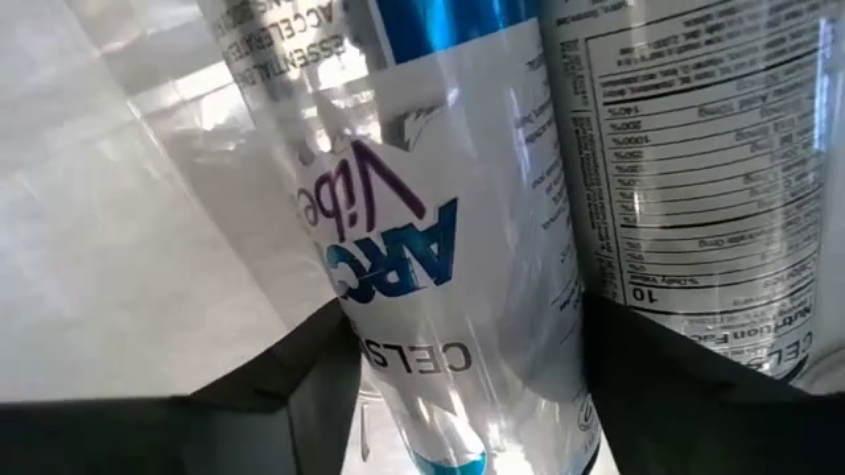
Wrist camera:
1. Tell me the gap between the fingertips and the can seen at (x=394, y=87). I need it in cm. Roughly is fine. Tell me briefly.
About 6 cm straight-line.
